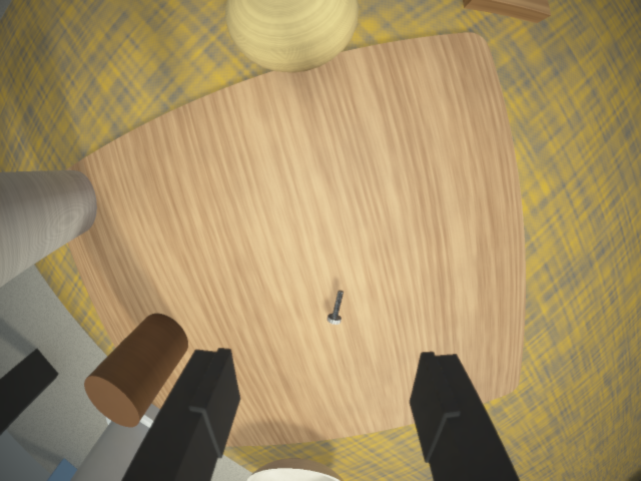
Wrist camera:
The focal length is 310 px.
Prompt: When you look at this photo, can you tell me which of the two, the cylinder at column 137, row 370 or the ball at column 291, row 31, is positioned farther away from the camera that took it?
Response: cylinder

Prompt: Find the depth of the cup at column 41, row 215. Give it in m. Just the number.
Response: 0.134

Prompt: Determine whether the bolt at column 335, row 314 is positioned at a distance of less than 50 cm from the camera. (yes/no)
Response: yes

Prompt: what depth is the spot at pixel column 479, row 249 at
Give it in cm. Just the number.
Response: 19.1

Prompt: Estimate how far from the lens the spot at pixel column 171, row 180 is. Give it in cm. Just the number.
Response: 18.8

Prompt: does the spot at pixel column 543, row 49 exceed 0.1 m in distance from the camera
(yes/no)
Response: yes

